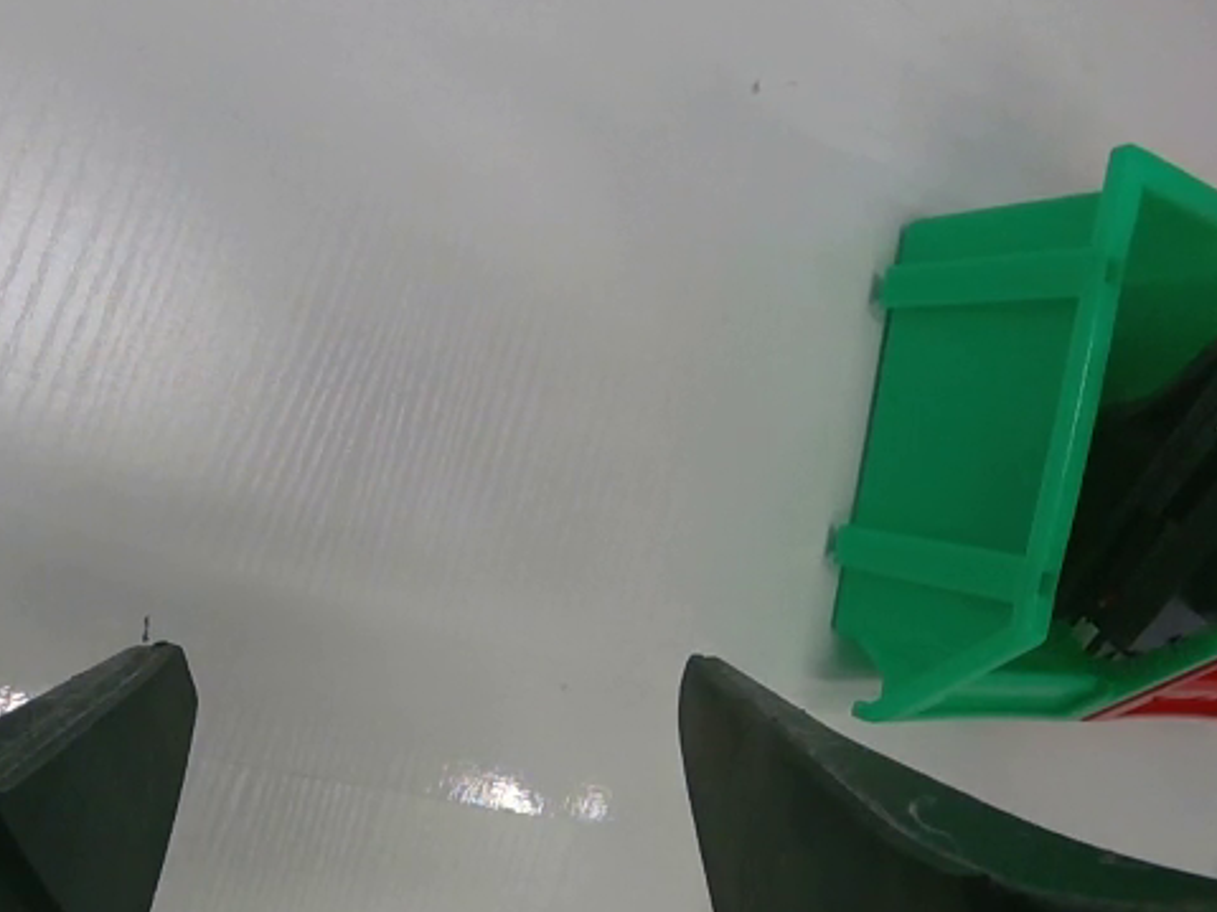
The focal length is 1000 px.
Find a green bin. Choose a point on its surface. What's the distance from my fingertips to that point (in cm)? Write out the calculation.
Where the fingertips would meet: at (432, 666), depth ≈ 15.0 cm
Green bin: at (1037, 313), depth ≈ 29.0 cm
Ahead = object depth − fingertip depth = 29.0 − 15.0 = 14.0 cm
Right of the fingertips ≈ 17.4 cm
Down from the fingertips ≈ -8.8 cm
Straight-line distance = √(ahead² + right² + down²) = √(14.0² + 17.4² + (-8.8)²) = 24.0 cm
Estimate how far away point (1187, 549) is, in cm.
27.3
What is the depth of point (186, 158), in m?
0.231
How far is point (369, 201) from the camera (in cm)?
25.3
